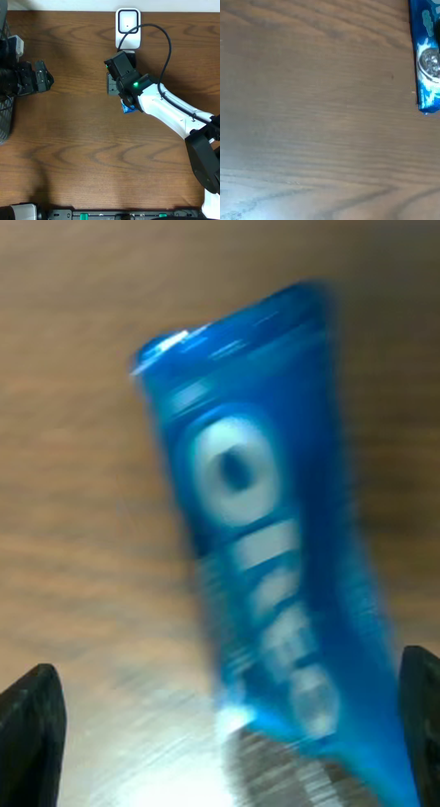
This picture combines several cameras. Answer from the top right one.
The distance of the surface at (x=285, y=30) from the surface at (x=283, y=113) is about 9.3 centimeters.
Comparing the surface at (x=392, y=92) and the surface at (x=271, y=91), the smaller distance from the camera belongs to the surface at (x=271, y=91).
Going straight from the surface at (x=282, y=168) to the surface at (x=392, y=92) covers 16.6 centimeters.
